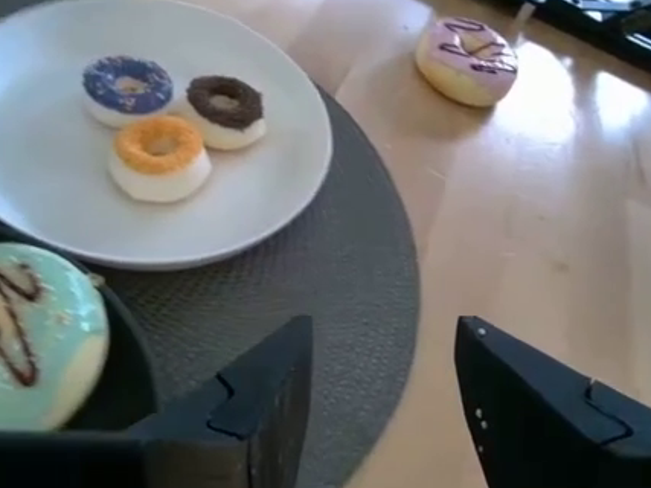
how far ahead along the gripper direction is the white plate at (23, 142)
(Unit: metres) roughly 0.16m
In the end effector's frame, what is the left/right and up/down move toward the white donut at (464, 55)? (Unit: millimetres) right 94mm, then up 70mm
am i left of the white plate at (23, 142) no
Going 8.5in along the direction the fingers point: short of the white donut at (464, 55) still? yes
